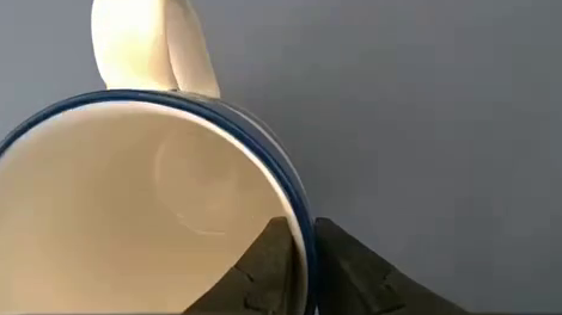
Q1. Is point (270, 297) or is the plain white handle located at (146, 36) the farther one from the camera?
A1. The plain white handle located at (146, 36) is farther.

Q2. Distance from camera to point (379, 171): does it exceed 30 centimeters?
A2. No.

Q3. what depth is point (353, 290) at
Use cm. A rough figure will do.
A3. About 7 centimeters.

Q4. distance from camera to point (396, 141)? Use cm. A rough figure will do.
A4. 19 centimeters, roughly.

